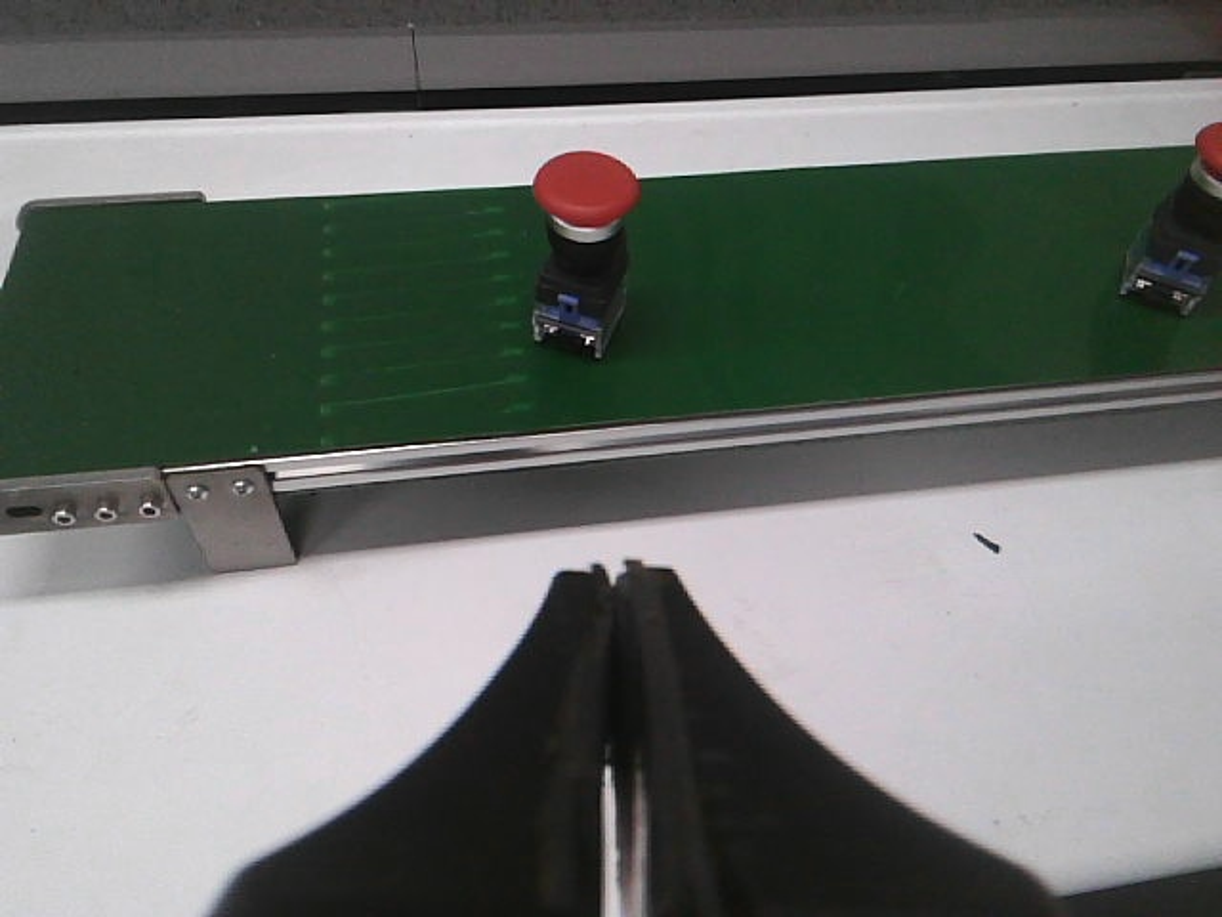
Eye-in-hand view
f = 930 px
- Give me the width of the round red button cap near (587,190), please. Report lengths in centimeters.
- ~3.8 cm
